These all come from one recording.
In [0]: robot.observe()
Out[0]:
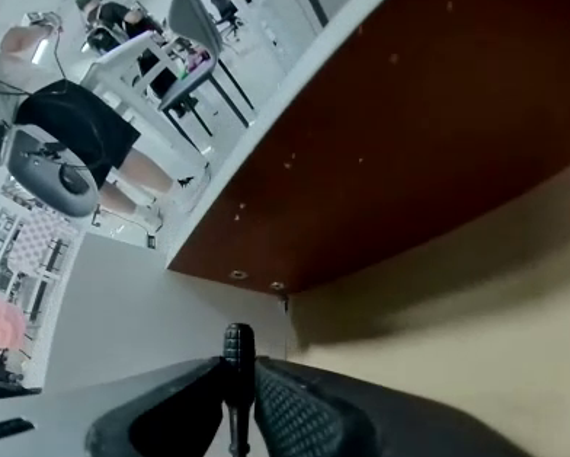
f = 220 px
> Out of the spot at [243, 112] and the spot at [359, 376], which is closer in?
the spot at [359, 376]
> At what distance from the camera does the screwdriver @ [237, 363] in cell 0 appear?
0.095 m
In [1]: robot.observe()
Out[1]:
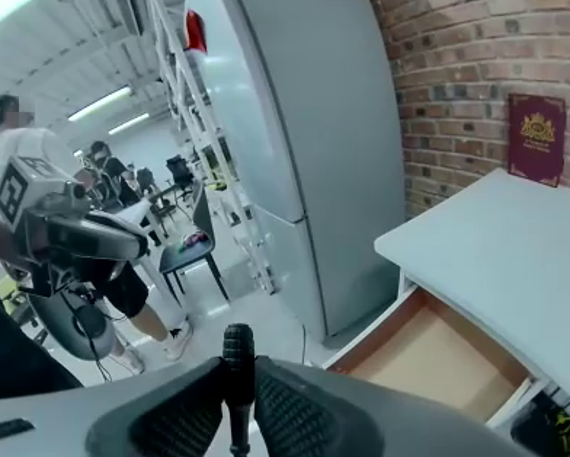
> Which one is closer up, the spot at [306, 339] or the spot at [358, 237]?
the spot at [358, 237]
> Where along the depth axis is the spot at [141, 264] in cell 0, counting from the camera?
0.122 m
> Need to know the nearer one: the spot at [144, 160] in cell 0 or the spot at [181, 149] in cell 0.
the spot at [144, 160] in cell 0
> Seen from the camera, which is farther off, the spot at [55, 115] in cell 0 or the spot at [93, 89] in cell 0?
the spot at [93, 89] in cell 0
